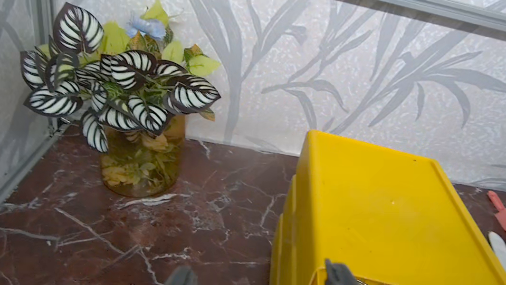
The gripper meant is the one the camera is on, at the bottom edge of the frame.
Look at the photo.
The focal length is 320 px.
Question: how far ahead of the gripper tips is the potted plant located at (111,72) along its axis
[centimetres]
Answer: 28.3 centimeters

Question: Determine whether the potted plant is positioned to the right of the gripper in the frame.
Answer: No

